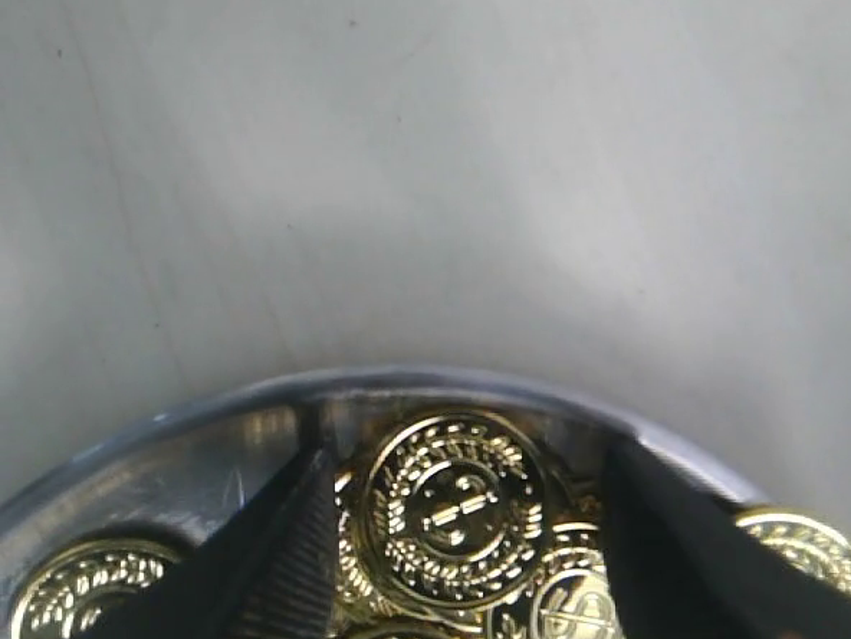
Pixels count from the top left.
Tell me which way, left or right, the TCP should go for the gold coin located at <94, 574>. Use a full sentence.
Relative to my fingers, the gold coin located at <94, 574> is on my left.

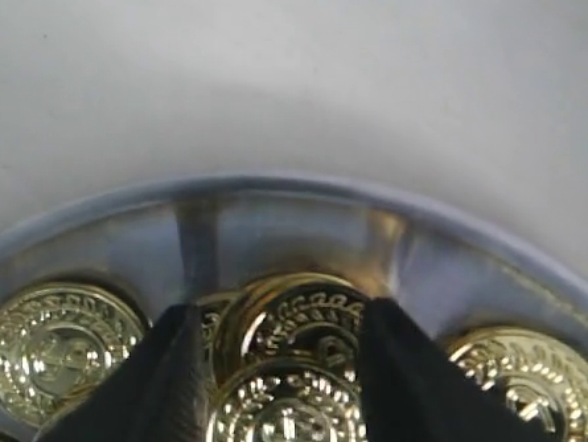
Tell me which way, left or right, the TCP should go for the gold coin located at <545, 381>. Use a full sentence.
Relative to my fingers, the gold coin located at <545, 381> is on my right.

